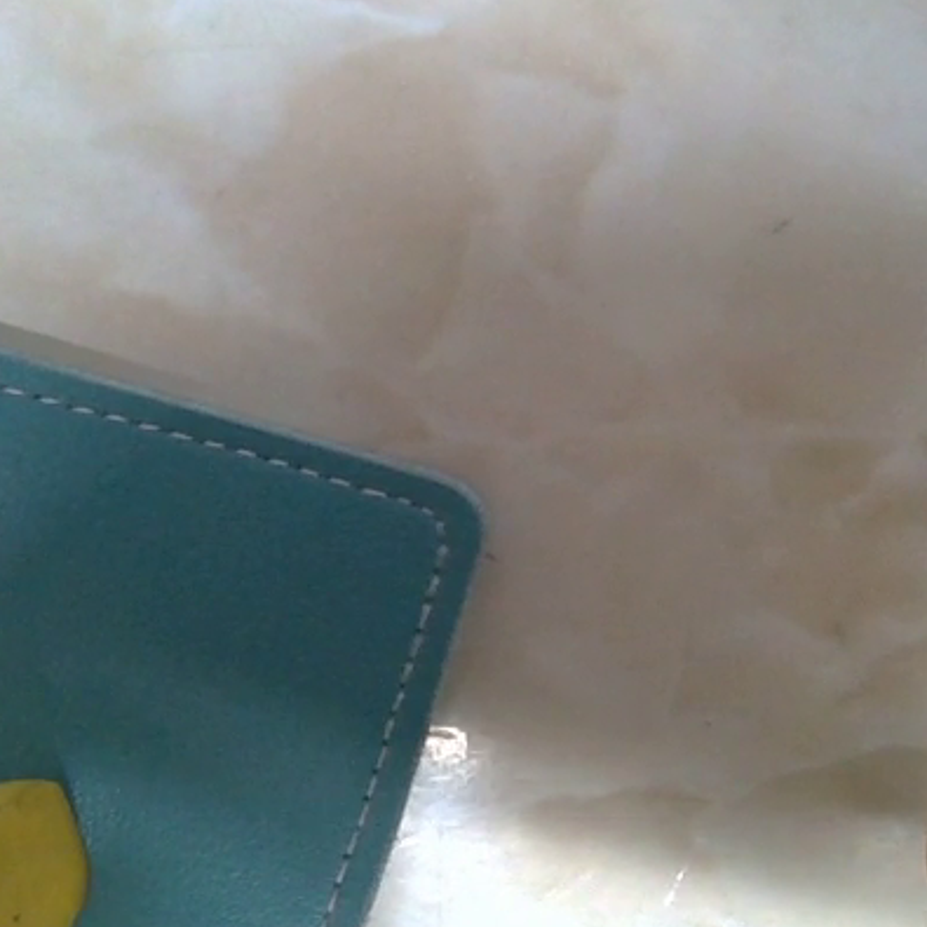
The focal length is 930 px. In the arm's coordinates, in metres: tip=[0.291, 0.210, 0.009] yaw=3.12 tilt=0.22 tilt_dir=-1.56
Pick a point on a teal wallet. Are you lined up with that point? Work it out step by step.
Teal wallet: pixel (174, 611)
Spot straight below the gripper: (501, 804)
Error right in the image ≈ -0.030 m
Error up in the image ≈ 0.022 m
Image right, in the arm's axes = (cos(yaw), sin(yaw)) = (cos(3.12), sin(3.12)) = (-1.000, 0.022)
Image up, in the arm's axes = (-sin(yaw), cos(yaw)) = (-0.022, -1.000)
Move = error right × image right + error up × image up = -0.030 × (-1.000, 0.022) + 0.022 × (-0.022, -1.000) = (0.030, -0.023) m
Target = tip + move = (0.291, 0.210) + (0.030, -0.023) = (0.321, 0.187) m
Length of the move = √(0.030² + (-0.023)²) = 0.038 m
Lined up (within 0.02 m)? 0.038 ≥ 0.02, so no
